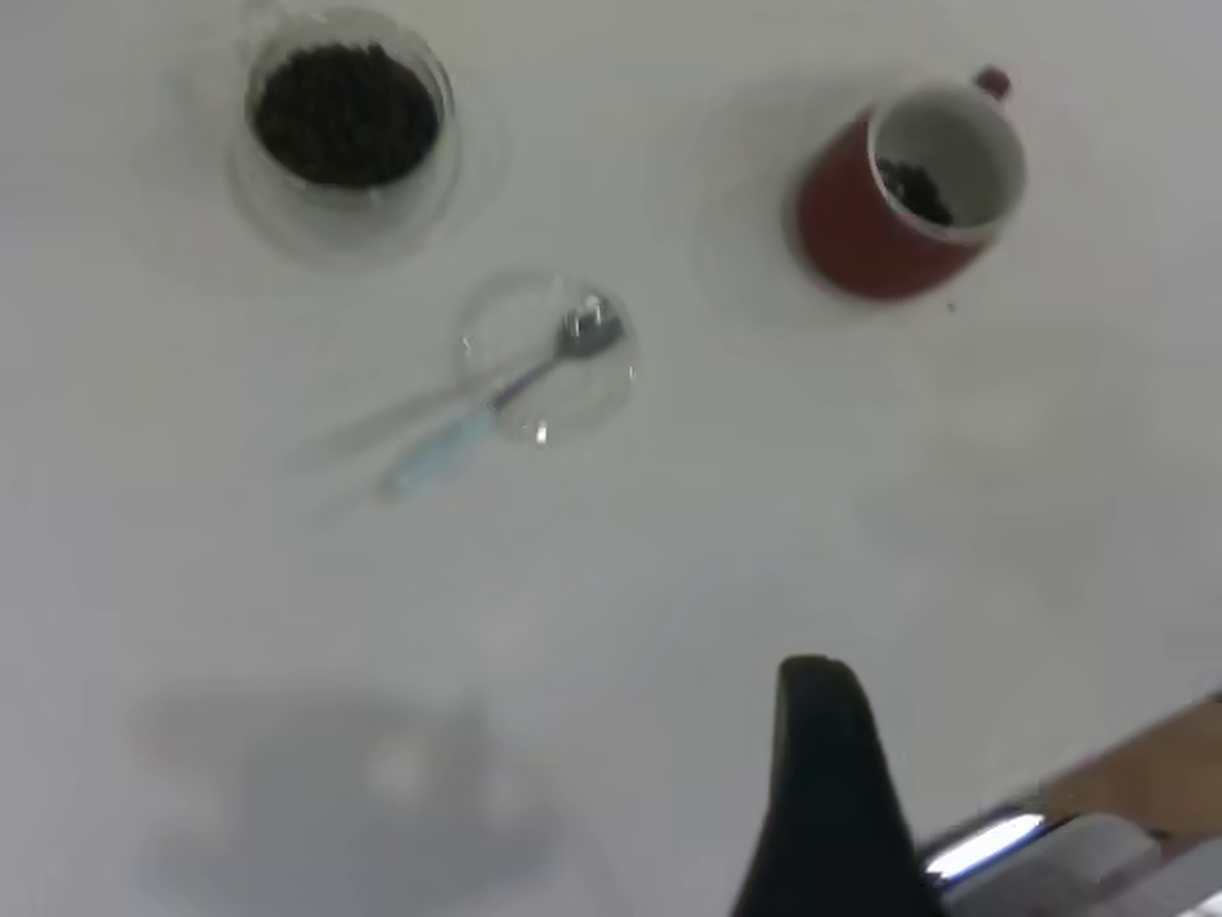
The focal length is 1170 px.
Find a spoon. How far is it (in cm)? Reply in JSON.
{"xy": [592, 329], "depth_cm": 57.1}
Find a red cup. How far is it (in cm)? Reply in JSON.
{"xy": [867, 243], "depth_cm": 53.5}
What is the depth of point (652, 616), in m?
0.551
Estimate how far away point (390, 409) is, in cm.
54.4
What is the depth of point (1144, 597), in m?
0.608
